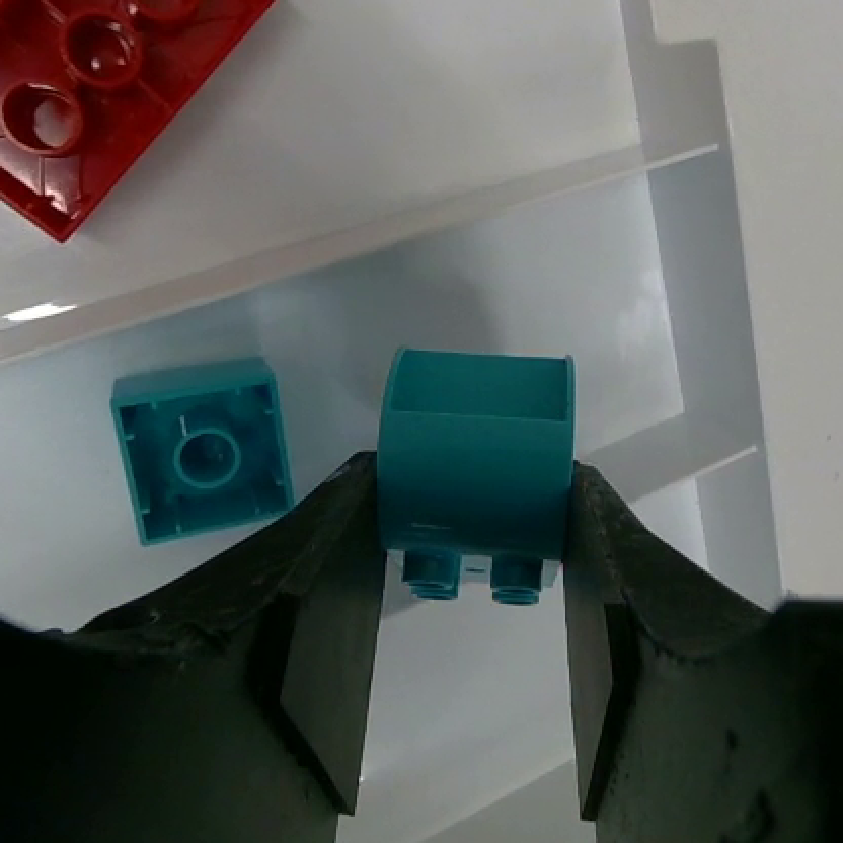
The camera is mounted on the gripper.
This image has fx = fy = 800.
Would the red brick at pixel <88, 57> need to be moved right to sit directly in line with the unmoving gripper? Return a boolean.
True
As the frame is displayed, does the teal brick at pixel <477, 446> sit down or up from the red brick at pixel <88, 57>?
Down.
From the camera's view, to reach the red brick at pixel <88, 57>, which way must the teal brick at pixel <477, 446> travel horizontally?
Left.
